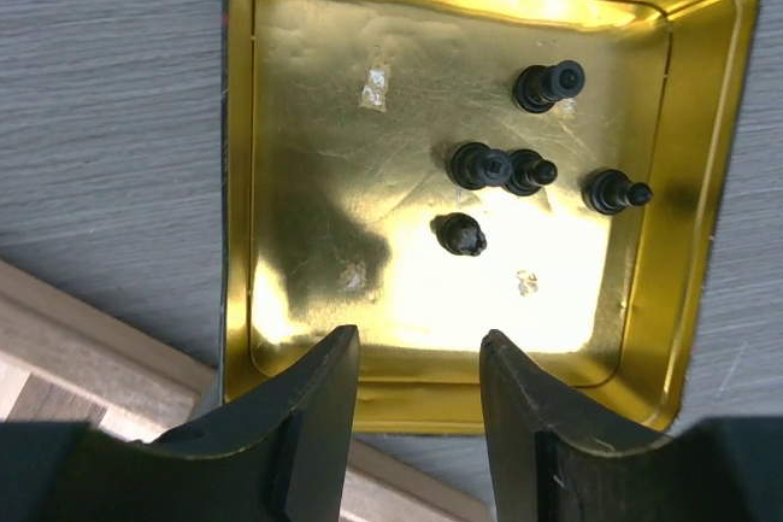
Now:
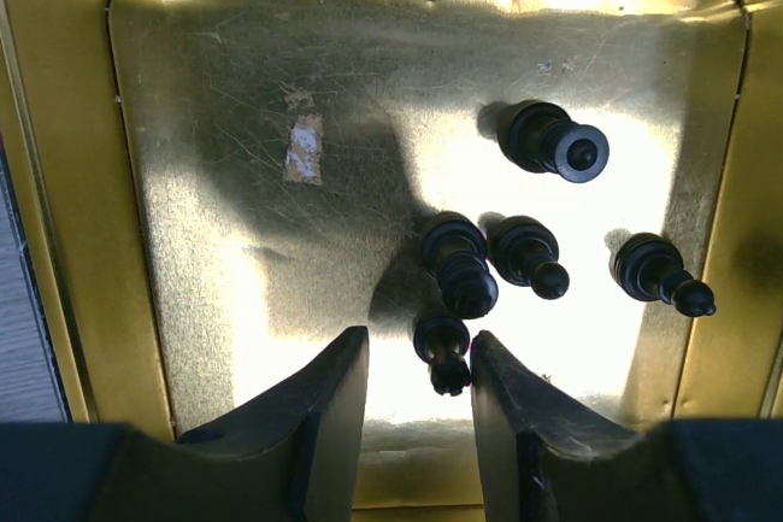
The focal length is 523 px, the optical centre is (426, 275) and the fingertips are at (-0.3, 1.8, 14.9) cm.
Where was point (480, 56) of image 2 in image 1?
[499, 34]
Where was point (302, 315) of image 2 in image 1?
[356, 205]
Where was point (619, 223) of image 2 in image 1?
[588, 159]
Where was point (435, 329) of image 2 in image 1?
[455, 224]
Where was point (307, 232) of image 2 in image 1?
[370, 145]
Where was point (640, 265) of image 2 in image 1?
[602, 185]
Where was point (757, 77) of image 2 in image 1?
[676, 62]
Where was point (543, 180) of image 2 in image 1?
[540, 121]
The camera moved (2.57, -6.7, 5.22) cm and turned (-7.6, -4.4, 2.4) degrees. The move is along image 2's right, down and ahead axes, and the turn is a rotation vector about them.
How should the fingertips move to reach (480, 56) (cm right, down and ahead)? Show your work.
In image 1: (499, 34)
Lens distortion: small
Without the rotation = (499, 34) rotated by (7.6, 4.4, -2.4) degrees = (535, -64)
Shift in y = -64 - 56 = -120 px
Pixels from centre = -64 - 275 = -339 px
Depth = (focal length × move down - pixels from centre × move ahead) / shift = (523 × (-6.7) - (-339) × 5.22) / (-120) = (-3504.1 - (-1769.58)) / (-120) = -1734.52 / (-120) = 14.5 cm
Right of the camera = (x - centre x) × depth / focal length = (480 - 426) × 14.5 / 523 = 1.5 cm
Down from the camera = (y - centre y) × depth / focal length = (56 - 275) × 14.5 / 523 = -6.1 cm
From the fingertips = (right, down, depth) - fingertips = (1.5, -6.1, 14.5) - (-0.3, 1.8, 14.9) = (1.8, -7.9, -0.4) cm
Between the fingers? no
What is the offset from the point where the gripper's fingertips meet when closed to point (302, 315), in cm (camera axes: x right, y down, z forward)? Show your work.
In image 1: (356, 205)
Lens distortion: small
Without the rotation = (356, 205) rotated by (7.6, 4.4, -2.4) degrees = (391, 136)
Shift in y = 136 - 315 = -179 px
Pixels from centre = 136 - 275 = -139 px
Depth = (focal length × move down - pixels from centre × move ahead) / shift = (523 × (-6.7) - (-139) × 5.22) / (-179) = (-3504.1 - (-725.58)) / (-179) = -2778.52 / (-179) = 15.5 cm
Right of the camera = (x - centre x) × depth / focal length = (302 - 426) × 15.5 / 523 = -3.7 cm
Down from the camera = (y - centre y) × depth / focal length = (315 - 275) × 15.5 / 523 = 1.2 cm
From the fingertips = (right, down, depth) - fingertips = (-3.7, 1.2, 15.5) - (-0.3, 1.8, 14.9) = (-3.4, -0.6, 0.6) cm
Between the fingers? maybe
